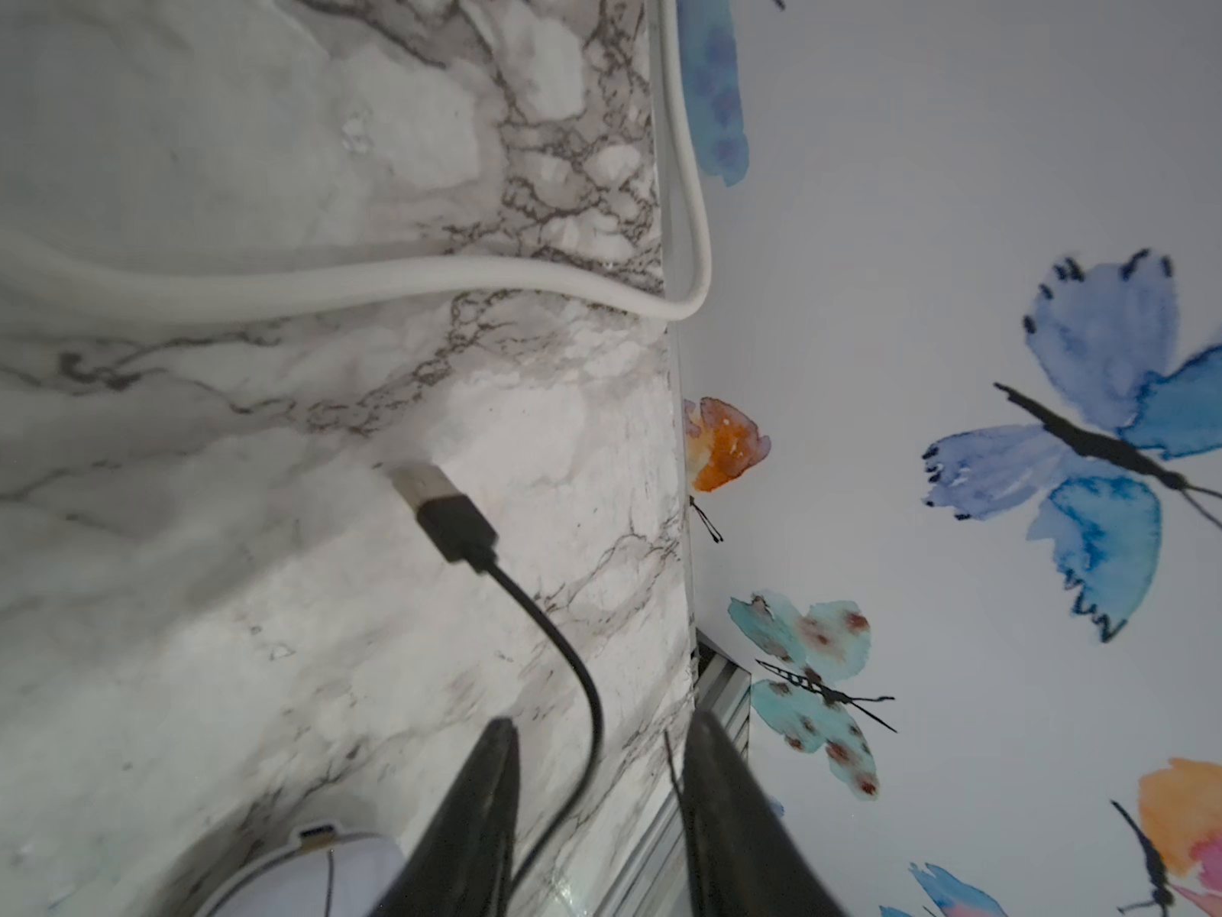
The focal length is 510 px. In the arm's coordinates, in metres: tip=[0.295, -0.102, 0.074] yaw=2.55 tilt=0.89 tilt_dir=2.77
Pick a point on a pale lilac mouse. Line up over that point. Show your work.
Pale lilac mouse: at (312, 873)
Spot straight below the gripper: (404, 611)
Error right in the picture: about -0.032 m
Error up in the picture: about -0.051 m
Picture right, in the arm's axes = (cos(yaw), sin(yaw)) = (cos(2.55), sin(2.55)) = (-0.830, 0.558)
Picture up, in the arm's axes = (-sin(yaw), cos(yaw)) = (-0.558, -0.830)
Move = error right * picture right + error up * picture up = -0.032 * (-0.830, 0.558) + (-0.051) * (-0.558, -0.830) = (0.055, 0.024) m
New position = tip + move = (0.295, -0.102) + (0.055, 0.024) = (0.350, -0.078) m
Distance to move = sqrt(0.055^2 + 0.024^2) = 0.060 m
Lined up to begin with (within 0.02 m)? 0.060 >= 0.02, so no
